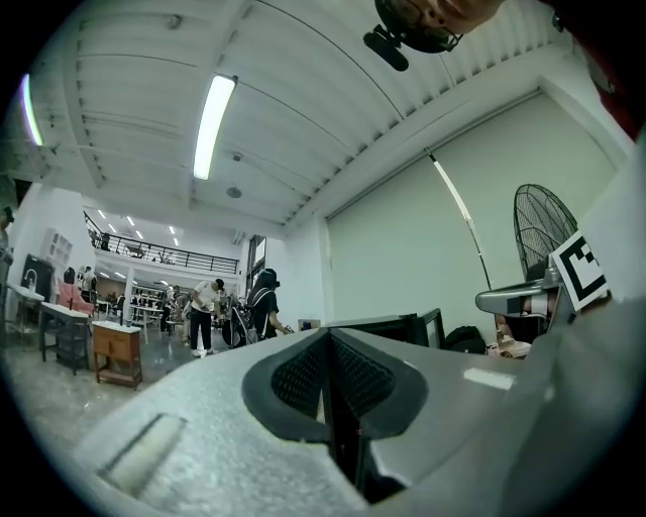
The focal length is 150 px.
The distance from the surface at (x=349, y=215) to the surface at (x=336, y=189) is 41 centimetres.
Measured in 3D, the distance from the surface at (x=286, y=139) to the surface at (x=404, y=128) is 130 centimetres.
The photo places the surface at (x=415, y=225) at a depth of 138 centimetres.
Relative to the camera, the surface at (x=404, y=128) sits at a depth of 125 centimetres.
Comparing the surface at (x=460, y=244) and the surface at (x=286, y=139), the smaller distance from the camera belongs to the surface at (x=460, y=244).
